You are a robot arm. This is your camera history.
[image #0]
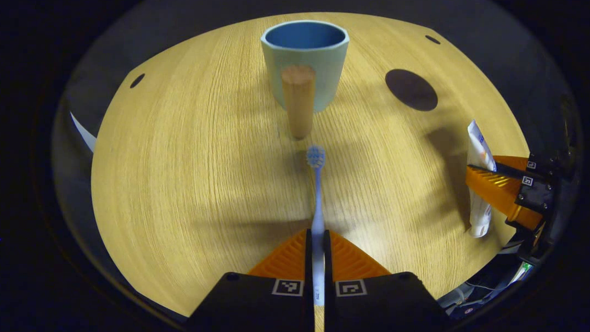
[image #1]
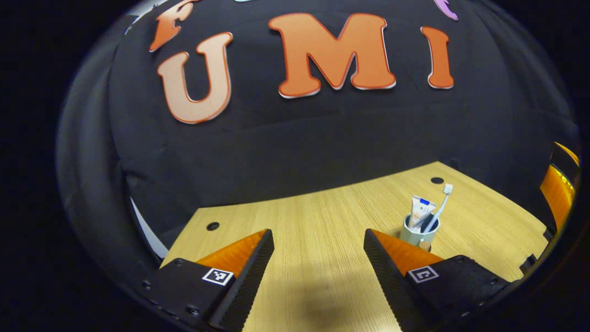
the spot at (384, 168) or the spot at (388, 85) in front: the spot at (388, 85)
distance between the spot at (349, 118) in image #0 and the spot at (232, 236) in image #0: 9.3in
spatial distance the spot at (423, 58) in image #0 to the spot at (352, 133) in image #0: 14.3in
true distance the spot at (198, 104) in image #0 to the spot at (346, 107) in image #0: 9.6in
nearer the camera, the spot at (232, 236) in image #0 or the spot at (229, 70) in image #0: the spot at (232, 236) in image #0
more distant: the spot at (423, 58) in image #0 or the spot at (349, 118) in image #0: the spot at (423, 58) in image #0
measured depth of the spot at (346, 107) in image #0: 9.1in
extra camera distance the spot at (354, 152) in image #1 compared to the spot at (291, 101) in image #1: 3.0in
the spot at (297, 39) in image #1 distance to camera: 12.7in
